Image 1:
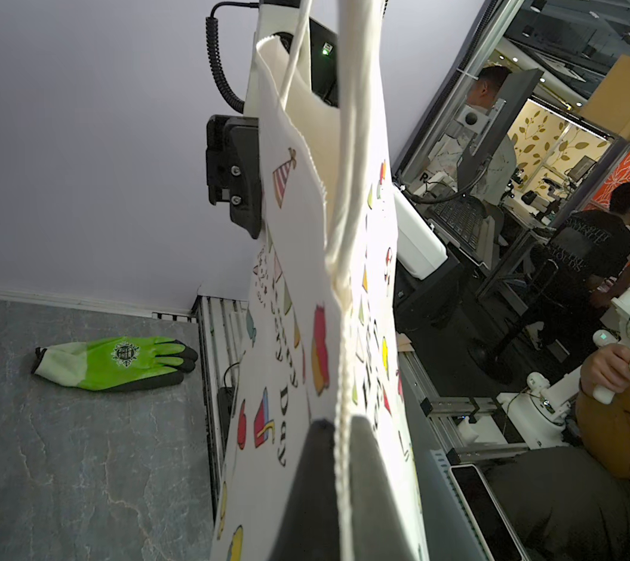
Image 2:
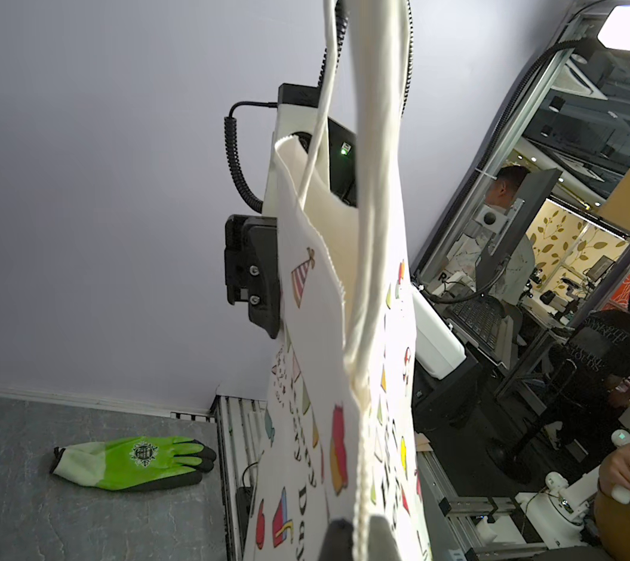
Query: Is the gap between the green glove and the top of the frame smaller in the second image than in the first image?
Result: no
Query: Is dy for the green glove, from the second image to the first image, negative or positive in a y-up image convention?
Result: positive
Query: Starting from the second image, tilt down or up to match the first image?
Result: down
